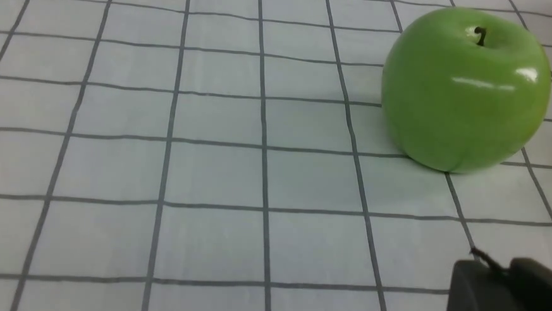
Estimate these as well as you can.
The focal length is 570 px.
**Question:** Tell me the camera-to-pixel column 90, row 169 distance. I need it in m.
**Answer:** 0.263 meters

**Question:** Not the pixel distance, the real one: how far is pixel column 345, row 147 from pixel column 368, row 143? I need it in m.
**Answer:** 0.014 meters

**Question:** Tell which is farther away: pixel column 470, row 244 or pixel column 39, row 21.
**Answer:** pixel column 39, row 21

